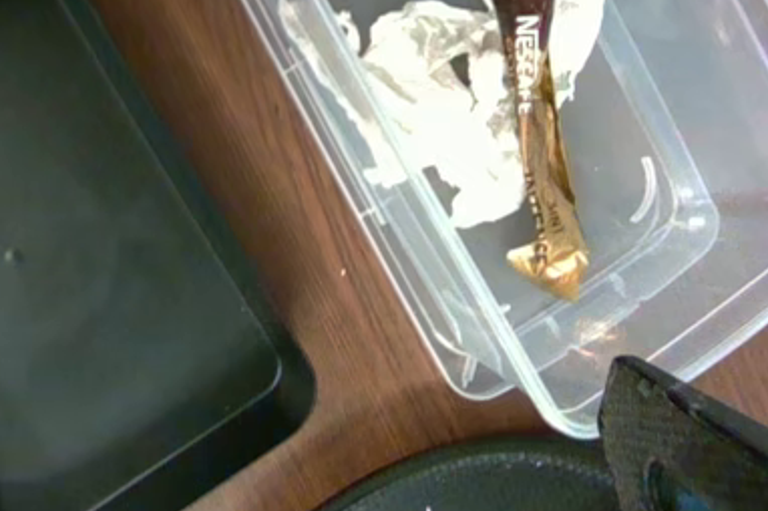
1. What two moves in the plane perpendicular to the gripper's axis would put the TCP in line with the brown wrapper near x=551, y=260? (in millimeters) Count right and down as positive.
[135, 121]
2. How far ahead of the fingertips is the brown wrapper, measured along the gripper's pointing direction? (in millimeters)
212
